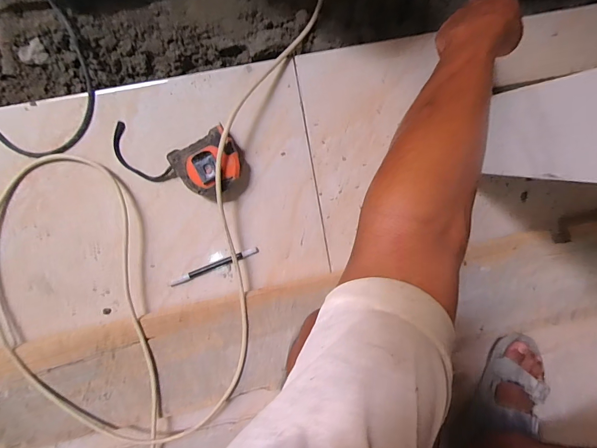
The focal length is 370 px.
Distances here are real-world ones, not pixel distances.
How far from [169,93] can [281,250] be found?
0.906 feet

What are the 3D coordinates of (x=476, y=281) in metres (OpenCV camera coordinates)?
(0.287, 0.093, 0.594)

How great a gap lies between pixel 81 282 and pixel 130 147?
0.224 metres

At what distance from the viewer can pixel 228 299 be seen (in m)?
0.562

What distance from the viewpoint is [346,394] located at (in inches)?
7.03

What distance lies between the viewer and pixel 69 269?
0.572 meters

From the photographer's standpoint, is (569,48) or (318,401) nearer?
(318,401)

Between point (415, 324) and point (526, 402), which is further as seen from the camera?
point (526, 402)

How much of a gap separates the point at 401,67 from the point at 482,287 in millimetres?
368

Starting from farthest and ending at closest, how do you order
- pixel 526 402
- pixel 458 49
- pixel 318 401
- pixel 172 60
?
pixel 526 402, pixel 172 60, pixel 458 49, pixel 318 401

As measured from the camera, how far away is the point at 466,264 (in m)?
0.586

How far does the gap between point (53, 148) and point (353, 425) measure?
1.793 feet

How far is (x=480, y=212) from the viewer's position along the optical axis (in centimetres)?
59.2

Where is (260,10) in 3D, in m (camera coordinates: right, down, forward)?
(-0.055, -0.310, 0.534)

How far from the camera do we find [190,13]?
21.31 inches

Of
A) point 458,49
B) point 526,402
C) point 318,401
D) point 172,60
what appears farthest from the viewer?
point 526,402

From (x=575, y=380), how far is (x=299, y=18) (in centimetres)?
76.9

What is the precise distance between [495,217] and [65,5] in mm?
716

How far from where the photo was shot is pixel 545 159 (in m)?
0.388

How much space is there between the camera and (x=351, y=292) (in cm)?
21.6

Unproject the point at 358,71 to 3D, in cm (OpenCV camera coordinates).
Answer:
(8.7, -22.2, 53.6)

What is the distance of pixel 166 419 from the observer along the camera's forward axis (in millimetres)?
618

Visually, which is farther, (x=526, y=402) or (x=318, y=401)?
(x=526, y=402)
